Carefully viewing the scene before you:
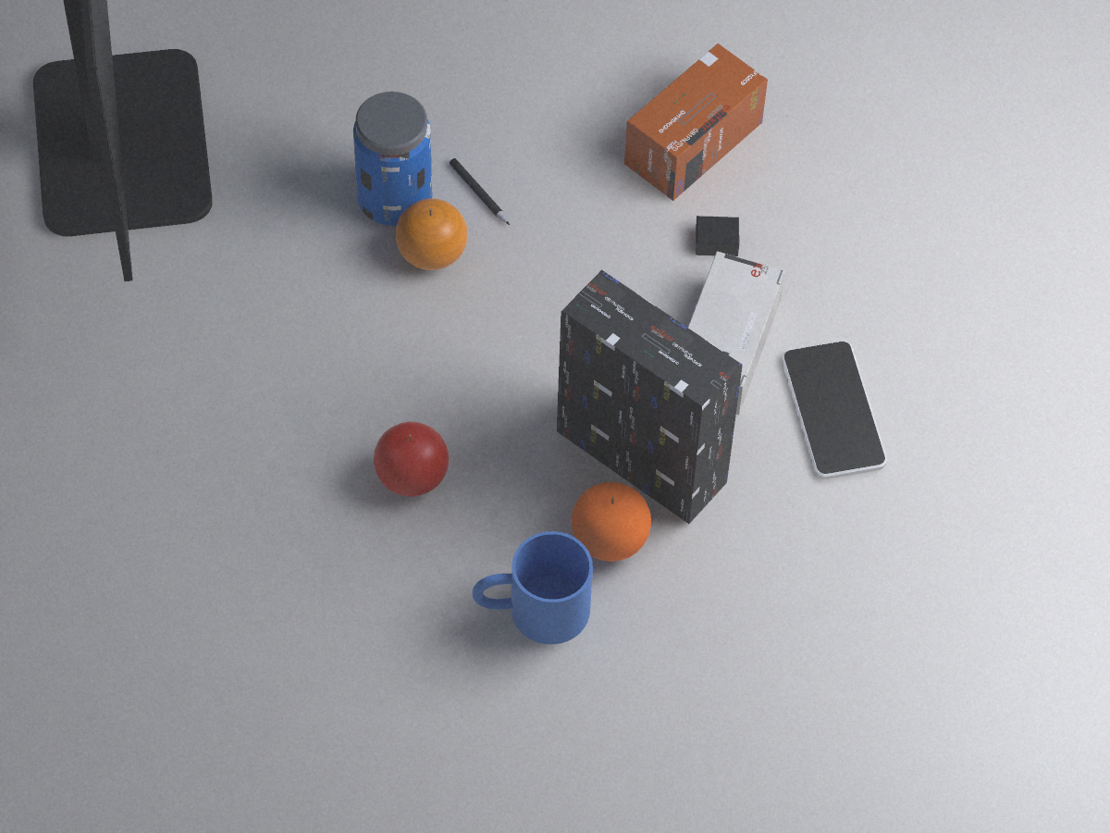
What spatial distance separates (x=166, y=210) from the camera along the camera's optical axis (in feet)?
10.03

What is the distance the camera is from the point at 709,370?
2.73 metres

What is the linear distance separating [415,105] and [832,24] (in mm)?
502

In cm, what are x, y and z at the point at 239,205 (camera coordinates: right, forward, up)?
(-31.9, 307.4, 21.3)

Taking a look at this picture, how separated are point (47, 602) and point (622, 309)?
0.60 meters

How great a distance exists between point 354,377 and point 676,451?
0.36m

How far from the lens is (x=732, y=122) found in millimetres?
3078

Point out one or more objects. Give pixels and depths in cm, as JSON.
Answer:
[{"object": "box", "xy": [647, 396], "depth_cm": 276.5}]

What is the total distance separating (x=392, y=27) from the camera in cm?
319.9

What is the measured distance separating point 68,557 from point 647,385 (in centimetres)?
57.3

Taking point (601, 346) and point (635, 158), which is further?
point (635, 158)

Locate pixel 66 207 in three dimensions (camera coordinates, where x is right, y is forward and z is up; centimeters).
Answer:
(-49.1, 305.6, 21.0)

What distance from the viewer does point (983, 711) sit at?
279.0cm

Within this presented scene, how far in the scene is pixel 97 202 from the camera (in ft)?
10.04

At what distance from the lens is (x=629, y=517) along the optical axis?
110.89 inches

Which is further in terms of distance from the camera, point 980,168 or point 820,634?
point 980,168

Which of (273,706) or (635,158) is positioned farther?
(635,158)

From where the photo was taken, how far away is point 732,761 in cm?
275.9
